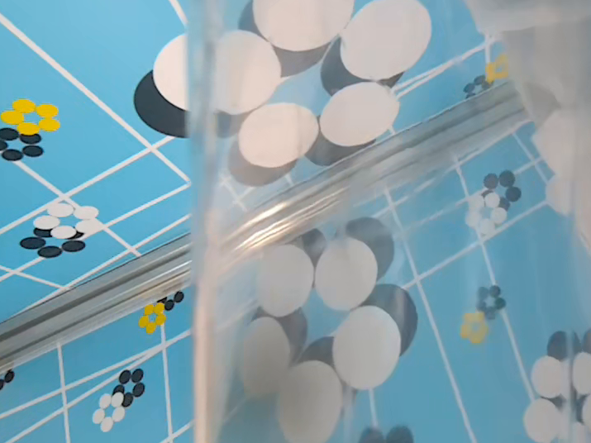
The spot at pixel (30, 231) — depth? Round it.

About 25 inches from the camera.

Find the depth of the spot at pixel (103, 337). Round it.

Around 27 inches.

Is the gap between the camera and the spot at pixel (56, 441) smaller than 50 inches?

yes

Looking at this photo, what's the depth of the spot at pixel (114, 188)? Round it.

Depth: 24 inches.

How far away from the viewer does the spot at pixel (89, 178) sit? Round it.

Roughly 23 inches from the viewpoint.

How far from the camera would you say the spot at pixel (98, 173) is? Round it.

23 inches or so.

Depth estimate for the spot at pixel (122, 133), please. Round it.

Looks like 22 inches.

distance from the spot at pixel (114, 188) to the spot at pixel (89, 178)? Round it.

Just about 1 inch.

